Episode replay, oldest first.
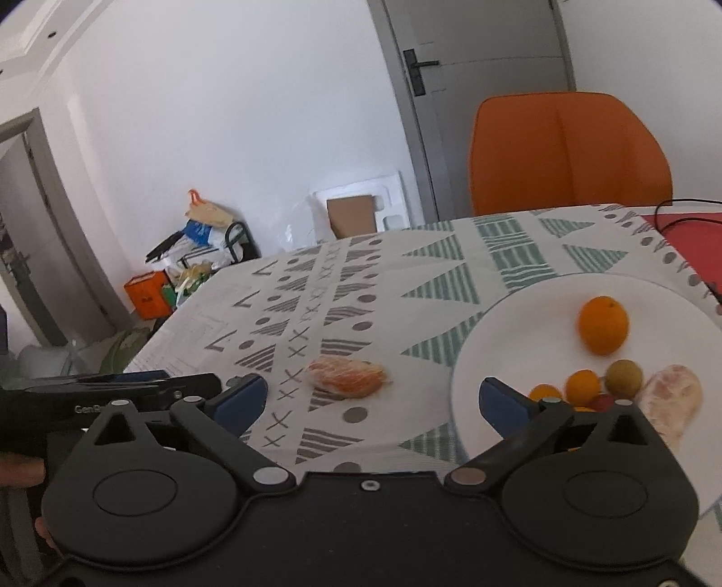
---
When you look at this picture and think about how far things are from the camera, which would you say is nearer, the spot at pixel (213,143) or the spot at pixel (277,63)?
The spot at pixel (277,63) is nearer the lens.
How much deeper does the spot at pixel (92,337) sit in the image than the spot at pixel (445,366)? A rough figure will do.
The spot at pixel (92,337) sits 78 inches further back.
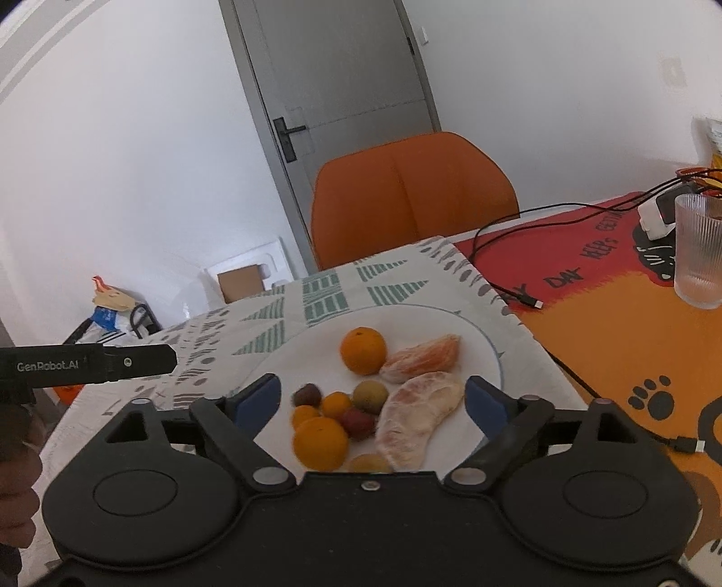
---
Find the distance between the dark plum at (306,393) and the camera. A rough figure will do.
It's 10 inches away.
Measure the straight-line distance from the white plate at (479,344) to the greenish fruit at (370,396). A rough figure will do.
Somewhere around 3 inches.
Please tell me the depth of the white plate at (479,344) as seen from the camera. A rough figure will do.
Looks like 9 inches.
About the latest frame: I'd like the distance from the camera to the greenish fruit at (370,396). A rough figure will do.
Roughly 9 inches.
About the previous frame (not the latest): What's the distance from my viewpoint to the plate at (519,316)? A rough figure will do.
Around 9 inches.
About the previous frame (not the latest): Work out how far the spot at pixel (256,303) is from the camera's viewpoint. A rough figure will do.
16 inches from the camera.
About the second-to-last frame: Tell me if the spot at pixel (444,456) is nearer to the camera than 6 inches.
No.
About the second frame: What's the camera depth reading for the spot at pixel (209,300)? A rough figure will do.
Roughly 61 inches.
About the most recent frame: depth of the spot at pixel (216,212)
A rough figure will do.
62 inches from the camera.
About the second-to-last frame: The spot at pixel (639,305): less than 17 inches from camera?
Yes.
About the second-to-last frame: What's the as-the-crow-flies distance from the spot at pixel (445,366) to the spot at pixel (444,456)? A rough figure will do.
Around 3 inches.
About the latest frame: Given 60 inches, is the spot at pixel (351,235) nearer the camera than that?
Yes.
